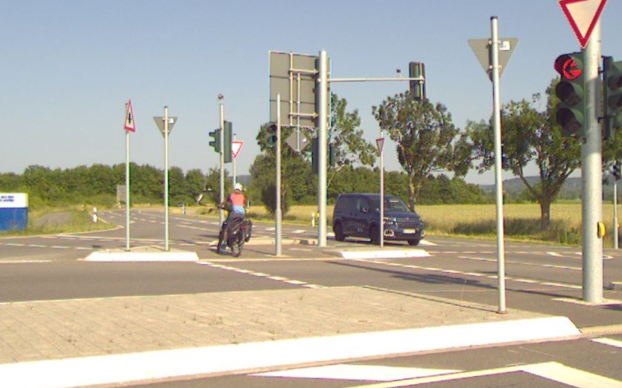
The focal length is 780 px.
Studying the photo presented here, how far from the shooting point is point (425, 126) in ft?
195

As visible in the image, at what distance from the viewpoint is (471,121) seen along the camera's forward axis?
51166 mm

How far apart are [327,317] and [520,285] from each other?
5310 millimetres

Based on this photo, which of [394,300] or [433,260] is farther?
[433,260]

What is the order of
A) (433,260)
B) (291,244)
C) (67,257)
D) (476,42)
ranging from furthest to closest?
1. (291,244)
2. (433,260)
3. (67,257)
4. (476,42)

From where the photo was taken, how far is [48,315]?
7640mm

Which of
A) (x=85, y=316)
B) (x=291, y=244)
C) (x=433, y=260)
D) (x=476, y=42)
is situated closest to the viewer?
(x=85, y=316)

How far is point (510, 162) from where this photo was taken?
4917 cm

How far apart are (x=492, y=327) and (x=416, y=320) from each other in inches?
35.7

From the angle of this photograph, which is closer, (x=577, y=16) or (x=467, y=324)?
(x=467, y=324)

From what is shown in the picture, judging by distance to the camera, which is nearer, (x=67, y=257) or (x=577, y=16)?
(x=577, y=16)

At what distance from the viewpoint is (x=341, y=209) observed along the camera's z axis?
1187 inches

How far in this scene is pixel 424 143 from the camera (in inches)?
2375

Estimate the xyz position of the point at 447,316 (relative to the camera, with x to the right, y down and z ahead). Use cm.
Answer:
(139, 120, 803)

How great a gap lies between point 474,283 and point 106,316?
6.83 metres

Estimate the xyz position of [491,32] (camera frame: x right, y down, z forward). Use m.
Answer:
(2.06, -1.77, 8.92)

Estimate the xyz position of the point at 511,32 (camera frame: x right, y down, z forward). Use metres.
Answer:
(2.31, -1.78, 9.03)

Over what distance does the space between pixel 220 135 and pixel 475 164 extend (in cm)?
3153

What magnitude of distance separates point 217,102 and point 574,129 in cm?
1306

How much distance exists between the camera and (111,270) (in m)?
13.4

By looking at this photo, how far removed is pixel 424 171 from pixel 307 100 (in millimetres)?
36017

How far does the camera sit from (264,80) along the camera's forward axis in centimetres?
2466

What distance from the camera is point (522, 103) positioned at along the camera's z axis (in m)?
48.1
